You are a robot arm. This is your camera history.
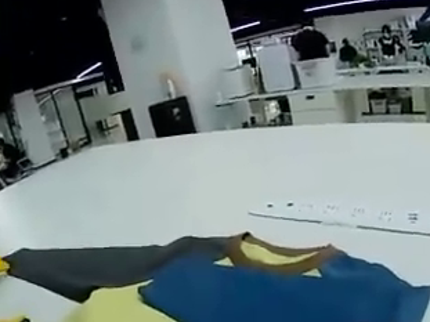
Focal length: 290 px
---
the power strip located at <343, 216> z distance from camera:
39 centimetres
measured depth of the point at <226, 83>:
270 centimetres
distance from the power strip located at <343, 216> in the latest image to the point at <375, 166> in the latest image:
21 centimetres
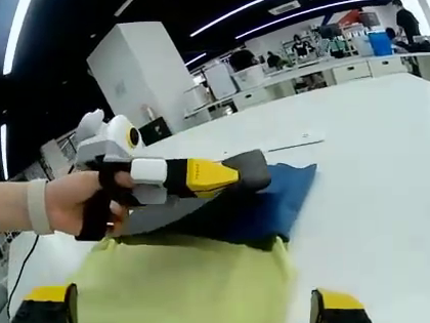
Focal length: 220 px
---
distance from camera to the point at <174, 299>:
17 centimetres
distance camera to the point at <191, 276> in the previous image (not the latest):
32 centimetres
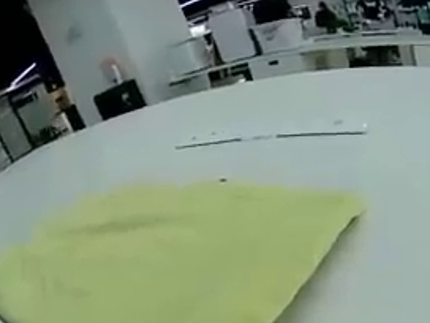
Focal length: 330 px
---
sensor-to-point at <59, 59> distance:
314 centimetres
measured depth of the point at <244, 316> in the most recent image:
15 centimetres
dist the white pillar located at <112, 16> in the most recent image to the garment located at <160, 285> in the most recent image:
296 centimetres
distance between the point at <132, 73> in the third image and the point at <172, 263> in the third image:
286 centimetres
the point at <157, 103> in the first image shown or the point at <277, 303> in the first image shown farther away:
the point at <157, 103> in the first image shown
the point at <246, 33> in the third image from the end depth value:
573 centimetres
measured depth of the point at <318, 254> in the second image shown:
16 centimetres
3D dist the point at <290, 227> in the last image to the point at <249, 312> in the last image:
8 centimetres
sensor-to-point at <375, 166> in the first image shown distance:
52 centimetres
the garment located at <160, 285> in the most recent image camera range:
19 centimetres
